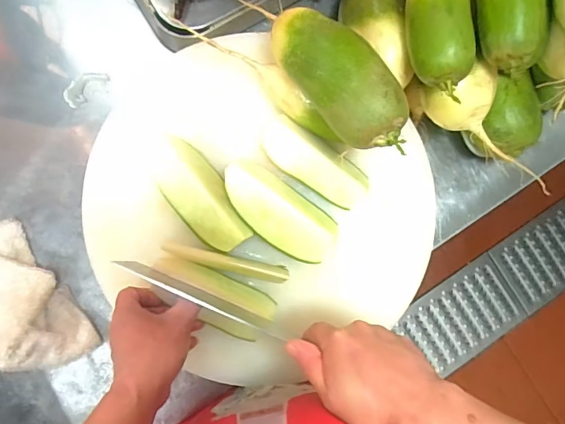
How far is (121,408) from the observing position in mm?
364

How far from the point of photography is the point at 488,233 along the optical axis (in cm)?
145.2

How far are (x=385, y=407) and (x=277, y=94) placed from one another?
34.5cm

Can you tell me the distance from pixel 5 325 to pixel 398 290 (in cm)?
44.7

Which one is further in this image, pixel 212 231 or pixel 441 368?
pixel 441 368

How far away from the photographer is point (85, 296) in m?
0.542

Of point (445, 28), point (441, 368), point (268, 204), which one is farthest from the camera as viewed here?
point (441, 368)

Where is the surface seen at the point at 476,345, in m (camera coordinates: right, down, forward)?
(0.613, 0.423, 1.401)

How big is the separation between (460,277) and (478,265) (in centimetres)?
7.5

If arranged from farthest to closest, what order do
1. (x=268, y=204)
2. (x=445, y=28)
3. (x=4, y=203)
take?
(x=4, y=203) → (x=268, y=204) → (x=445, y=28)

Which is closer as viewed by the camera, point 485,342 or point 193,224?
point 193,224

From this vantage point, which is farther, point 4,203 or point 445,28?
point 4,203

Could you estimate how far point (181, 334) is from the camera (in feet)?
1.370

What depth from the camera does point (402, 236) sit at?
55.6 cm

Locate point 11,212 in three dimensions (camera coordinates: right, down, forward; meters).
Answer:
(-0.336, 0.000, 0.549)

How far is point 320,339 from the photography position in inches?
15.41

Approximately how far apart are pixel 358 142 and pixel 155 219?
25.0cm

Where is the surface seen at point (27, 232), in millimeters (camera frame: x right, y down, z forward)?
(-312, 25, 543)

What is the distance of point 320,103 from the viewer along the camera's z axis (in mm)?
438

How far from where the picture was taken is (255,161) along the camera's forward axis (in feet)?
1.757

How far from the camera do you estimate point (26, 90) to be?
1.846ft

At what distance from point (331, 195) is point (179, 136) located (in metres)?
0.194

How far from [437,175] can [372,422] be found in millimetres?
381
